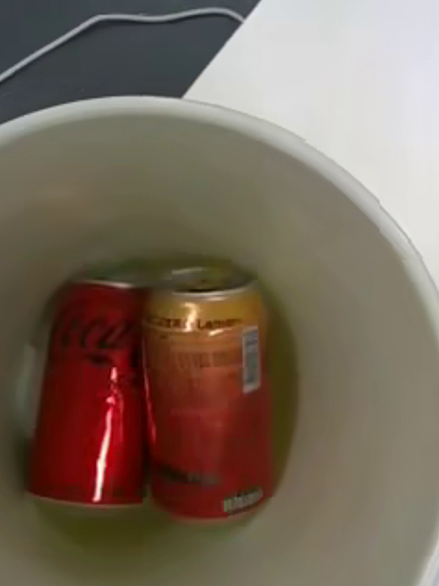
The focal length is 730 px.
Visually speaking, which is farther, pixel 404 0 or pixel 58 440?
pixel 404 0

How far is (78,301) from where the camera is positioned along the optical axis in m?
0.394

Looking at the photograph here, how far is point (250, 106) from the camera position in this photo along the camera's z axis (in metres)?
0.477

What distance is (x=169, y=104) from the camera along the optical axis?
0.240 m

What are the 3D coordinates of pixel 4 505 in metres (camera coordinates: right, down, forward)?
(-0.102, 0.100, 0.350)

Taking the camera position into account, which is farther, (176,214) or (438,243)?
(438,243)

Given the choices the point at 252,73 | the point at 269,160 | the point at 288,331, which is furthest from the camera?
the point at 252,73

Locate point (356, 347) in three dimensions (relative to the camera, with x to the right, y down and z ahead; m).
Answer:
(0.058, 0.023, 0.308)

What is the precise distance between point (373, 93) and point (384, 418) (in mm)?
273

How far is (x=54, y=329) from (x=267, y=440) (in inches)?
5.04

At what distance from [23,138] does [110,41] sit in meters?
1.108

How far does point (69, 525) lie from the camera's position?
0.386 meters

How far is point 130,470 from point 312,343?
109mm

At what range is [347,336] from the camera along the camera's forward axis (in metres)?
0.314

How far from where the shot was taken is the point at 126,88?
1.262 m

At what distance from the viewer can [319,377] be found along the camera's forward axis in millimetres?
358

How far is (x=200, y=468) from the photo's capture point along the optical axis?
0.352 metres

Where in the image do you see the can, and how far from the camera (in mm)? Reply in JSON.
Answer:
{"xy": [210, 397], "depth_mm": 353}
